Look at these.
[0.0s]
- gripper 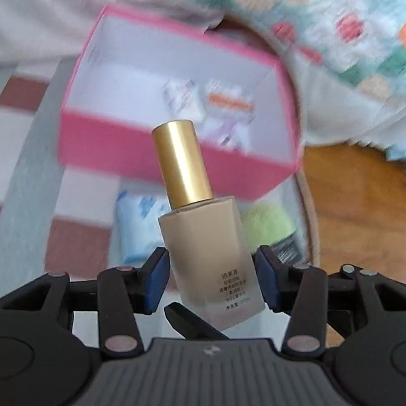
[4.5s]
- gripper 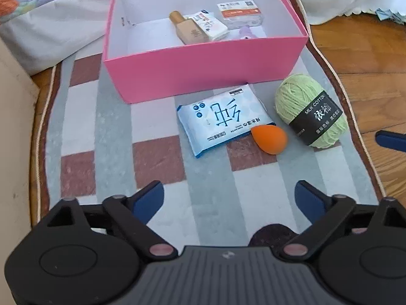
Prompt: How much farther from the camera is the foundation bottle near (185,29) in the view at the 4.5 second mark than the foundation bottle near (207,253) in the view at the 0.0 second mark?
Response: 23.2 cm.

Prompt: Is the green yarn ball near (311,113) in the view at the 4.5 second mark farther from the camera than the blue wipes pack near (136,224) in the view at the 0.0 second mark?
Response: No.

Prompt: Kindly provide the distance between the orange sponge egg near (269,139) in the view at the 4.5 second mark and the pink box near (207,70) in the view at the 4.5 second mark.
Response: 12.9 cm.

